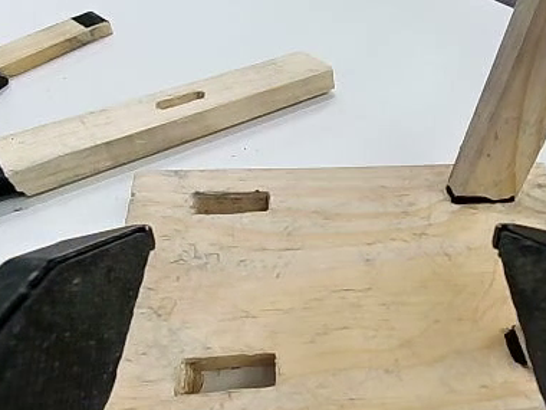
1. Estimate depth: the surface at column 58, row 82. Answer in inches.
approx. 13.0 inches
2. Estimate depth: the surface at column 301, row 347. Answer in inches.
approx. 6.9 inches
3. Estimate depth: the surface at column 234, row 354. Answer in inches.
approx. 6.9 inches
4. Estimate depth: the surface at column 148, row 311. Answer in inches.
approx. 7.4 inches
5. Estimate depth: the surface at column 96, row 169. Answer in inches.
approx. 10.7 inches
6. Estimate depth: the surface at column 336, row 233. Answer in inches.
approx. 8.3 inches
7. So how far away from us is the surface at column 372, row 409 in this picture? Answer in inches.
approx. 6.3 inches
8. distance from the surface at column 148, row 311 to the surface at column 336, row 233? Answer in inches.
approx. 3.5 inches
